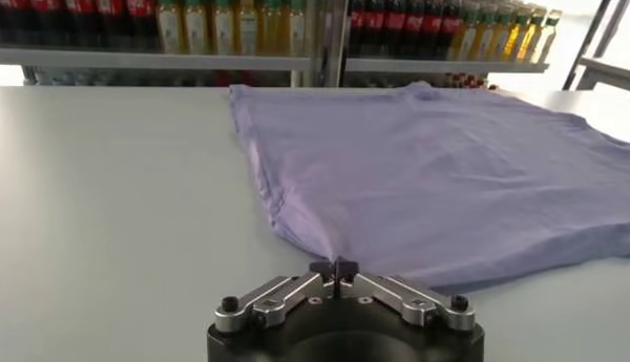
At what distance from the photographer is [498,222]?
0.308 meters

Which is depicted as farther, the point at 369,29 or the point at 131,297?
the point at 369,29

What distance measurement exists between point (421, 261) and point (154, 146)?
11.67 inches

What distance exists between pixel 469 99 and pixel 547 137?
0.530 ft

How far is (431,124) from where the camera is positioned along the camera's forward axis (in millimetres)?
504

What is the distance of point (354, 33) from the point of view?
1116 millimetres

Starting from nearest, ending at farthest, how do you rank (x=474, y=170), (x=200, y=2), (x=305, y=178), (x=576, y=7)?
(x=305, y=178), (x=474, y=170), (x=200, y=2), (x=576, y=7)

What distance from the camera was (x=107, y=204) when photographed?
28.6 cm

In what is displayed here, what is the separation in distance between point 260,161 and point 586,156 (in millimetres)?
428

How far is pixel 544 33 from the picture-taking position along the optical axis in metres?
1.304

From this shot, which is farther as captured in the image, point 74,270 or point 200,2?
point 200,2

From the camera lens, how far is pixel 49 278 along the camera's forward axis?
0.219 meters

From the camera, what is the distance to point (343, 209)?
30.8cm

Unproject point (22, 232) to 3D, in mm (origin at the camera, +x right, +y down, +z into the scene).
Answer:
(-214, 38, 250)

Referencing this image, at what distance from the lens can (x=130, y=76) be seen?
46.23 inches

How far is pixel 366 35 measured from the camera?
113.3 centimetres

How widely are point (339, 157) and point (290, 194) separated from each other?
9.9 centimetres

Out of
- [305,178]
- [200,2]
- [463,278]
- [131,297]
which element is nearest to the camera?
[131,297]

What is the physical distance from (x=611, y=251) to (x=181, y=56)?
101.6cm

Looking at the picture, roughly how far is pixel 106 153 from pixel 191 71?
0.914 meters

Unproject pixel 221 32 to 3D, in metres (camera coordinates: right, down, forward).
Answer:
(-0.271, -0.429, 0.995)

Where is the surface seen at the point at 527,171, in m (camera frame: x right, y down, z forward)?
(0.248, -0.011, 0.404)

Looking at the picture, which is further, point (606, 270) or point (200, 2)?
point (200, 2)
